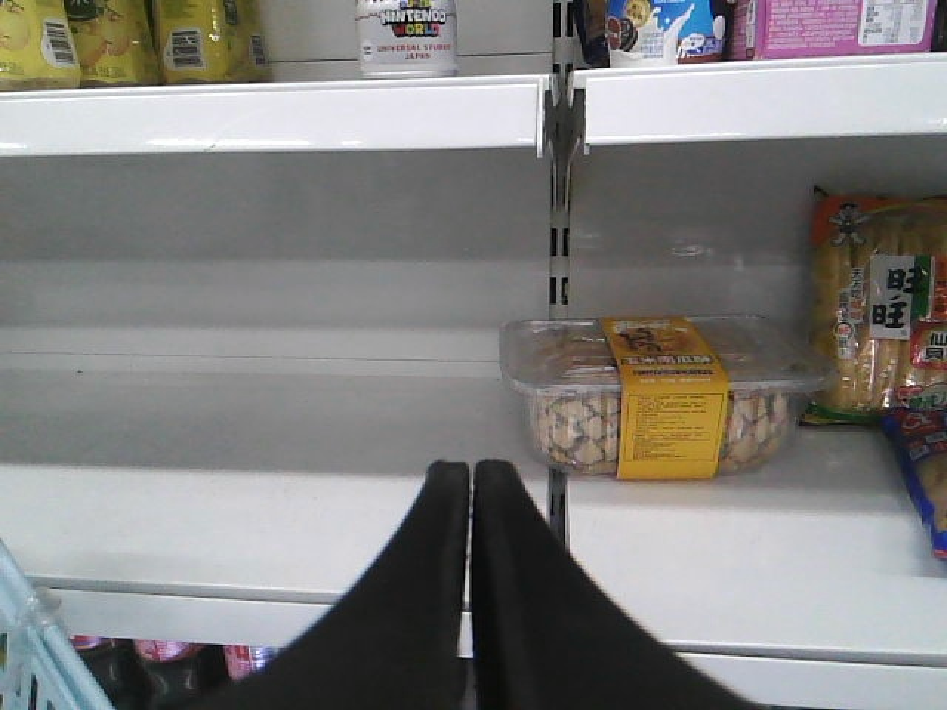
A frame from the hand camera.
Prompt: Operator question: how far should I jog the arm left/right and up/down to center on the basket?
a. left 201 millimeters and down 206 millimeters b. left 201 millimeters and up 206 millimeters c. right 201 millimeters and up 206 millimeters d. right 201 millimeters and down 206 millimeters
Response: a.

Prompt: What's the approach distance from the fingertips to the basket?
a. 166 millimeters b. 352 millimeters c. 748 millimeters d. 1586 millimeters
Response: a.

